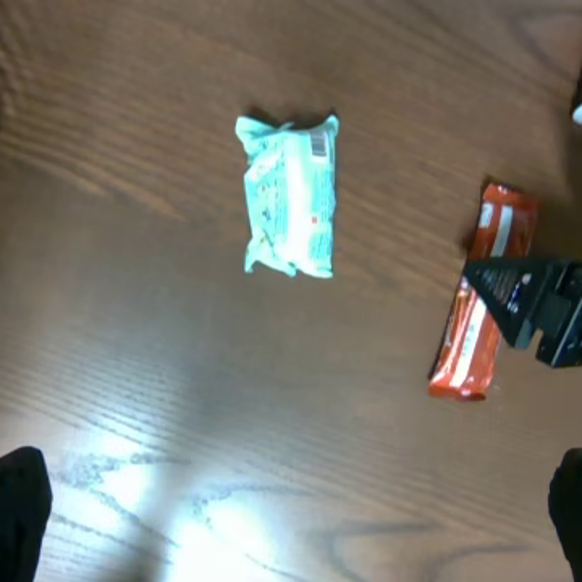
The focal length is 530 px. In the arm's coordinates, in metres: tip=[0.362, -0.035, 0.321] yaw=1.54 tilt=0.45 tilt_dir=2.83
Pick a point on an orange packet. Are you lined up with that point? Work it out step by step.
Orange packet: at (508, 219)
Going straight down, the gripper lands at: (239, 320)
Error right in the picture ~ 0.224 m
Error up in the picture ~ 0.087 m
Picture right, in the arm's axes = (cos(yaw), sin(yaw)) = (cos(1.54), sin(1.54)) = (0.031, 1.000)
Picture up, in the arm's axes = (-sin(yaw), cos(yaw)) = (-1.000, 0.031)
Move = error right * picture right + error up * picture up = 0.224 * (0.031, 1.000) + 0.087 * (-1.000, 0.031) = (-0.080, 0.227) m
Target = tip + move = (0.362, -0.035) + (-0.080, 0.227) = (0.282, 0.192) m
Length of the move = sqrt((-0.080)**2 + 0.227**2) = 0.241 m
Lined up (within 0.02 m)? 0.241 >= 0.02, so no
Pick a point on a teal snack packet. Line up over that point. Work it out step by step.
Teal snack packet: at (291, 156)
Going straight down, the gripper lands at: (239, 320)
Error right in the picture ~ 0.035 m
Error up in the picture ~ 0.124 m
Picture right, in the arm's axes = (cos(yaw), sin(yaw)) = (cos(1.54), sin(1.54)) = (0.031, 1.000)
Picture up, in the arm's axes = (-sin(yaw), cos(yaw)) = (-1.000, 0.031)
Move = error right * picture right + error up * picture up = 0.035 * (0.031, 1.000) + 0.124 * (-1.000, 0.031) = (-0.123, 0.039) m
Target = tip + move = (0.362, -0.035) + (-0.123, 0.039) = (0.239, 0.004) m
Length of the move = sqrt((-0.123)**2 + 0.039**2) = 0.129 m
Lined up before moving (within 0.02 m)? 0.129 >= 0.02, so no
